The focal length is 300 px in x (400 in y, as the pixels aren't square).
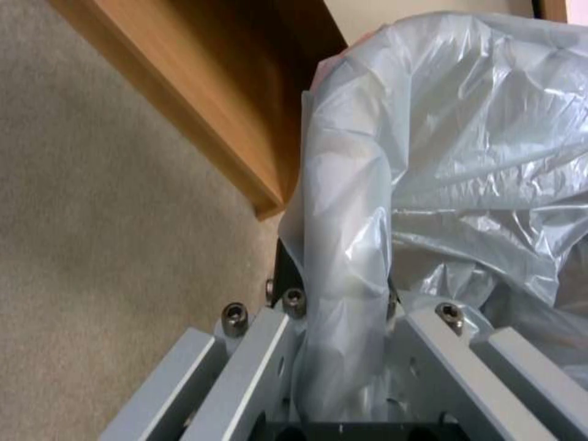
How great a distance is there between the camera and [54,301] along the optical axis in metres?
0.31

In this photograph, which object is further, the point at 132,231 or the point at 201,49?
the point at 201,49

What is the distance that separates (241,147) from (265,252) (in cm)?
16.2

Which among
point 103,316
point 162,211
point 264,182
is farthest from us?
point 264,182

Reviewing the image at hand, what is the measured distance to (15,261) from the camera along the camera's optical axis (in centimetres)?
29.6

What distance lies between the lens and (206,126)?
1.406ft

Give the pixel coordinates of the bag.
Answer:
[343, 245]

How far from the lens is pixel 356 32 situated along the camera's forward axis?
0.29 meters

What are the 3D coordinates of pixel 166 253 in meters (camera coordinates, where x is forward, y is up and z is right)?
(0.415, -0.036, -0.176)

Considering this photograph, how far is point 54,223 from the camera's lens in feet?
1.06

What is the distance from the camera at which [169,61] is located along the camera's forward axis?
391 mm

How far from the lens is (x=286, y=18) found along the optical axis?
61.2 cm

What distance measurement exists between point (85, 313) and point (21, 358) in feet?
0.19

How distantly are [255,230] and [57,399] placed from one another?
32.5 centimetres

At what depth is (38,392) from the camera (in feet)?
0.96

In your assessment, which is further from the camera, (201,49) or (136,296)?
(201,49)

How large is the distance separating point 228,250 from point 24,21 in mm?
324

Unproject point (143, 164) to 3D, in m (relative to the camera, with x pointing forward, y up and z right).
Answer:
(0.410, 0.057, -0.206)
